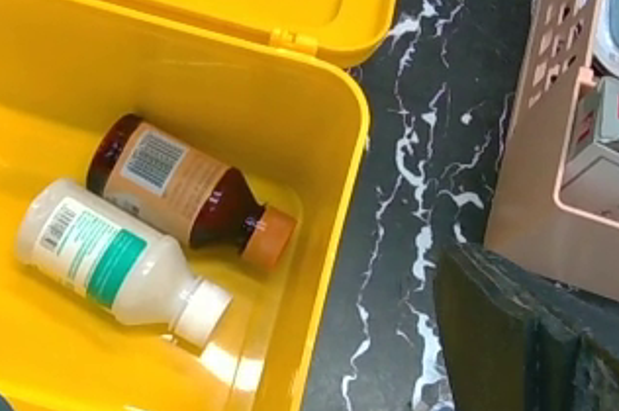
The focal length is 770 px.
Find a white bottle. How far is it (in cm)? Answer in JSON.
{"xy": [85, 241], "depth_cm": 34.2}
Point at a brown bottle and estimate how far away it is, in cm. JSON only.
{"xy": [185, 192], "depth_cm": 35.5}
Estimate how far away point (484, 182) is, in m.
0.419
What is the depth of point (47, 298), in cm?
37.8
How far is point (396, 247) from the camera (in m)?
0.403
